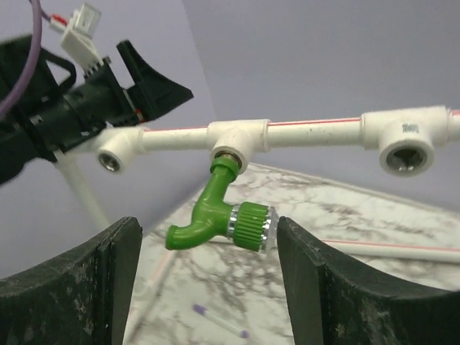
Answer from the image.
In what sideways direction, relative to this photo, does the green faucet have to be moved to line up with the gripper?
Left.

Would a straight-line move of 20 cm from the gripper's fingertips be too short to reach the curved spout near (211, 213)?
No.

